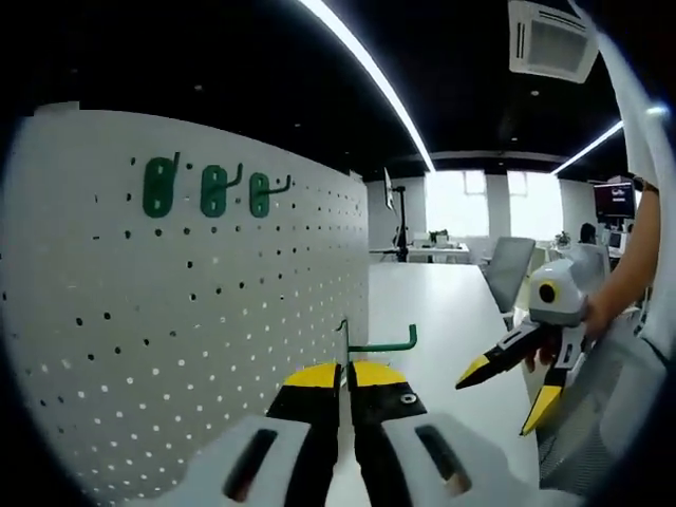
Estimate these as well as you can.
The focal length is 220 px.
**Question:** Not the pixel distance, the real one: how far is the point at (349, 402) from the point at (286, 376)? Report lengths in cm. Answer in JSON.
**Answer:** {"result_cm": 14.6}

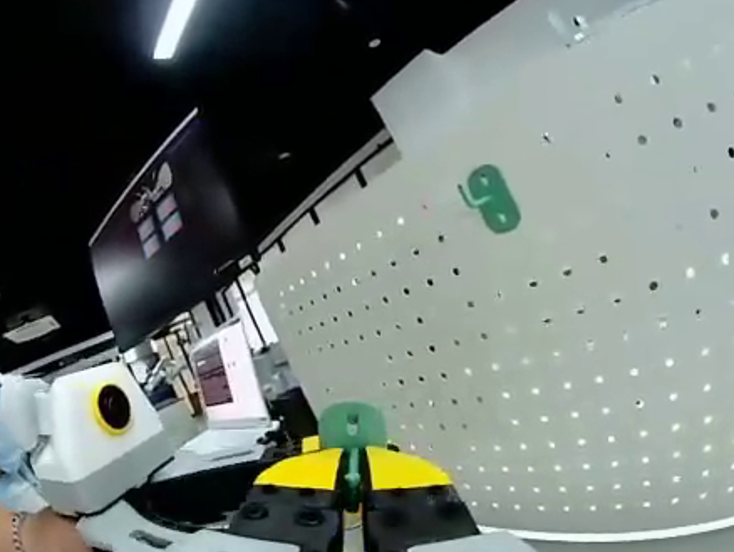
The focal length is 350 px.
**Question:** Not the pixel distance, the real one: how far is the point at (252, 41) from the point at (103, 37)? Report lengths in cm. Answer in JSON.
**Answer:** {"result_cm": 107.4}

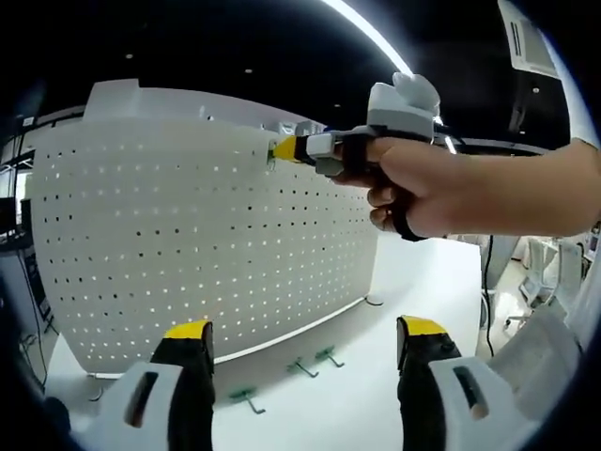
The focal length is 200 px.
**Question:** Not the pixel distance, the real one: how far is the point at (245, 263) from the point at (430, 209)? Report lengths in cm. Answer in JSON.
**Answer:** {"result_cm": 24.5}

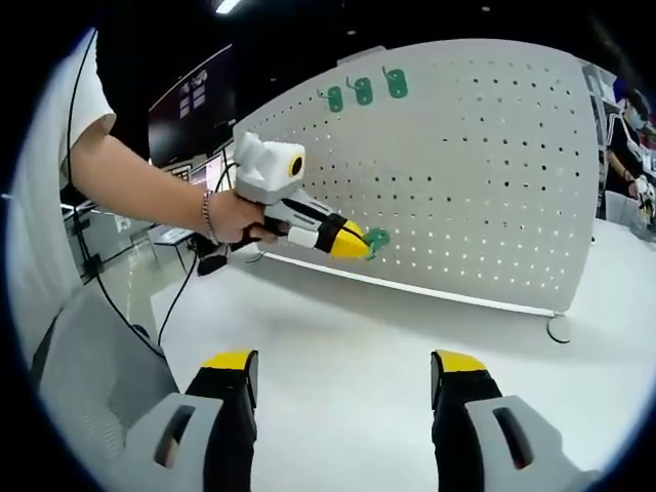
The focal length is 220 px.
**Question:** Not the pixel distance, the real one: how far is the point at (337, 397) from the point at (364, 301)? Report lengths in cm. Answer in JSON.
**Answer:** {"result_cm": 17.1}

